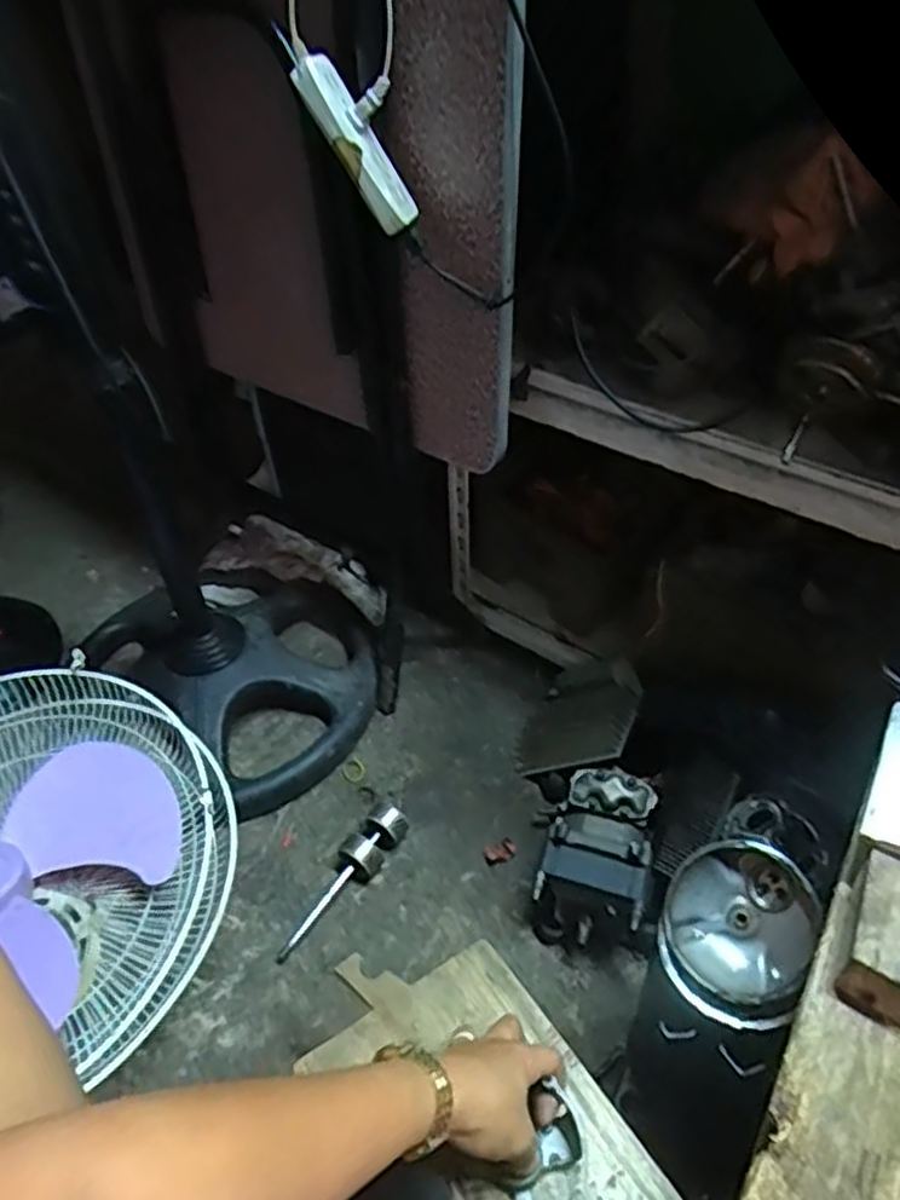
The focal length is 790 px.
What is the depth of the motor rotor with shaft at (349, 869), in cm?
83.8
